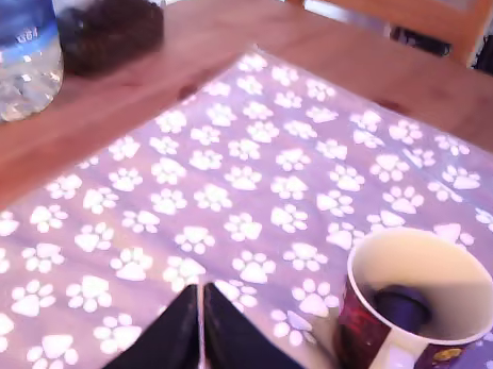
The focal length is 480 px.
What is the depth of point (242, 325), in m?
0.104
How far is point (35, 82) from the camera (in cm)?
52.2
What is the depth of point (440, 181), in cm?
45.4
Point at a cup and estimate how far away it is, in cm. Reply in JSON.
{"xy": [388, 358], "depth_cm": 26.1}
